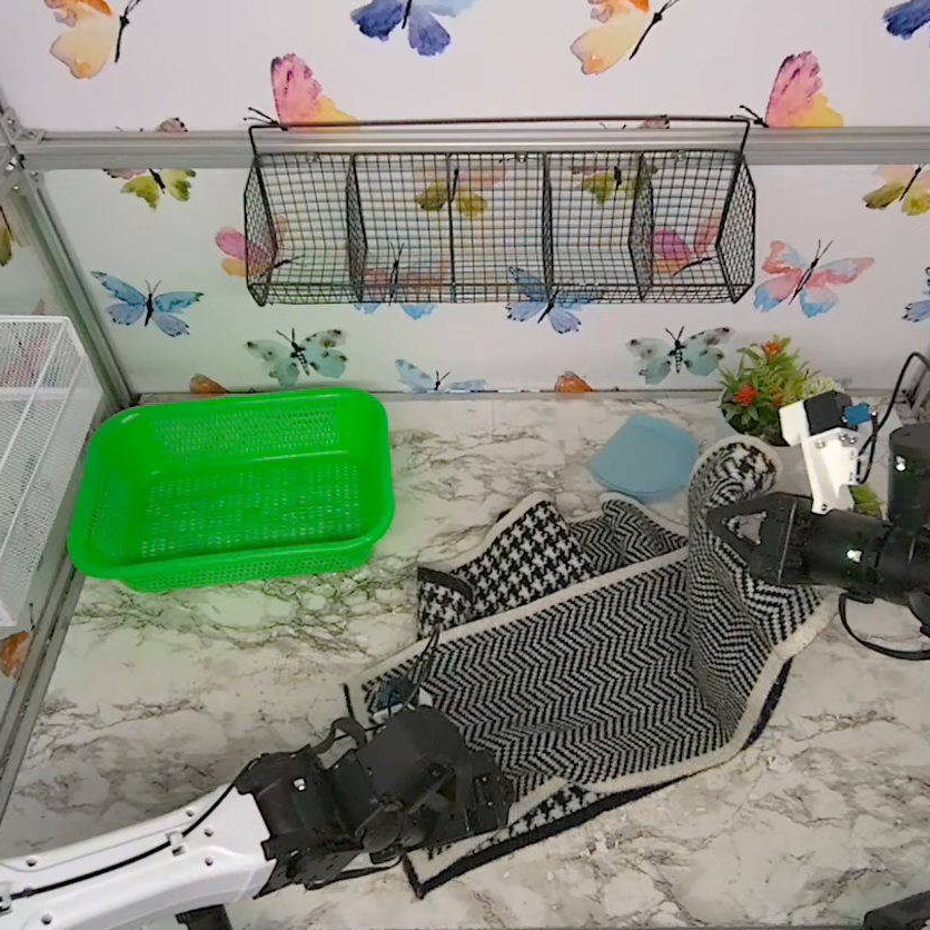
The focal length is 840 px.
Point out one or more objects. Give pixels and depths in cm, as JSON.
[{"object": "green plastic basket", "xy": [182, 492], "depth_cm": 112.3}]
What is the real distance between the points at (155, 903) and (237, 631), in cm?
50.7
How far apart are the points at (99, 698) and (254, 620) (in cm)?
18.5
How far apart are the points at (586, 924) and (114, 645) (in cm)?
60.6
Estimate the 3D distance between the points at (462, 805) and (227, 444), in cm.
69.1
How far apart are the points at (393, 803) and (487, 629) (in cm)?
32.9
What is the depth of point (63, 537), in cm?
99.4
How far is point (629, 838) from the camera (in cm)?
84.3
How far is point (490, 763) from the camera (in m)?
0.730
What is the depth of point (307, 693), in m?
0.941
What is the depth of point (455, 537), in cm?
107.1
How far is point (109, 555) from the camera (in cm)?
103.4
